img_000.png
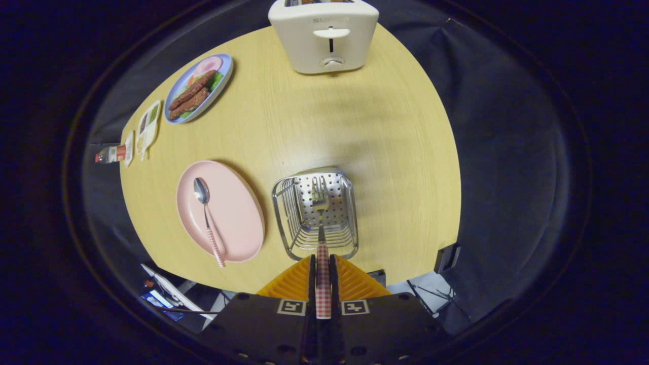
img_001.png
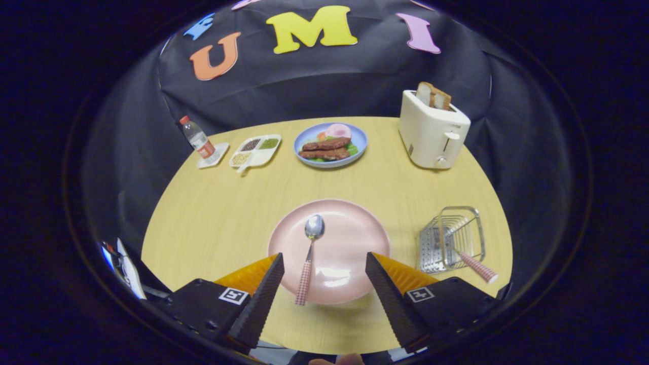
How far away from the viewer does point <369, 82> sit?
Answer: approximately 20.4 in
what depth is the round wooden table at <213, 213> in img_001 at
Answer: approximately 12.9 in
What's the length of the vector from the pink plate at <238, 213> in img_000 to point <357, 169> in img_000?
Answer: approximately 8.4 in
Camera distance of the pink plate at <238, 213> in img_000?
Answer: approximately 9.6 in
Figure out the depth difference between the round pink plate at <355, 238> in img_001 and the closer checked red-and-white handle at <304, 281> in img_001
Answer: approximately 2.3 in
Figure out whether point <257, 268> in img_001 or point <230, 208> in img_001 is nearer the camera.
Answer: point <257, 268> in img_001
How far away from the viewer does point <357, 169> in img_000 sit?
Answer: approximately 9.7 in
